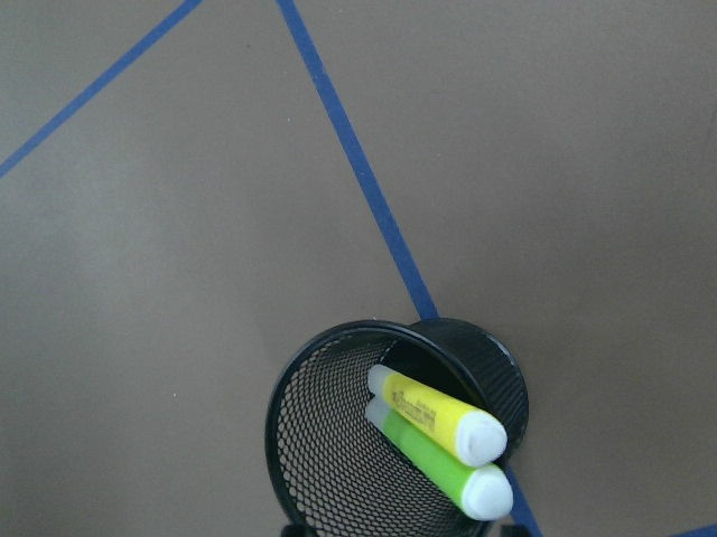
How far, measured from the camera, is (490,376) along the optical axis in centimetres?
21.4

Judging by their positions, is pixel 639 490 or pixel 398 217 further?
pixel 398 217

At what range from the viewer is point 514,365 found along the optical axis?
0.254 meters

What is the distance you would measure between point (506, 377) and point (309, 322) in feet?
0.391

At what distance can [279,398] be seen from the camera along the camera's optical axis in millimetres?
211

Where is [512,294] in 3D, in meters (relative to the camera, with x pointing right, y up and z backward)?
(0.077, -0.014, -0.258)

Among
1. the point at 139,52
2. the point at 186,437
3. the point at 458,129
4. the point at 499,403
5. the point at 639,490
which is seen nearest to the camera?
the point at 499,403

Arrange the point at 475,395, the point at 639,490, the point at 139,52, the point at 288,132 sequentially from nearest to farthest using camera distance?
the point at 475,395 < the point at 639,490 < the point at 288,132 < the point at 139,52

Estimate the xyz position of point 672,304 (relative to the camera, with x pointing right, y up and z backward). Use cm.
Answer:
(14.0, -1.7, -23.0)

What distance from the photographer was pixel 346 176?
29.7 cm

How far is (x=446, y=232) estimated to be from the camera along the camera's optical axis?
0.273 m

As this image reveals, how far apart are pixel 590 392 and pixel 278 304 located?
17.6 centimetres

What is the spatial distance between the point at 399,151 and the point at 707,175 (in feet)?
0.477

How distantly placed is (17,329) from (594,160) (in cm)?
42.7

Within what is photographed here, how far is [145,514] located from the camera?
347 mm

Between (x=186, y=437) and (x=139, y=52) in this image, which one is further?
(x=139, y=52)

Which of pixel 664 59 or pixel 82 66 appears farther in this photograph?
pixel 82 66

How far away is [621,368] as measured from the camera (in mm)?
237

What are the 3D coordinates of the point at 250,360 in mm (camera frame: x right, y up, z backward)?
(-67, -58, -319)

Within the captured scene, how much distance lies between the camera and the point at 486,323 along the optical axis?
10.32 inches

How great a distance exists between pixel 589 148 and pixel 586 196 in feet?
0.076

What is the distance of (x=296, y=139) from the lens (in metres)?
0.312
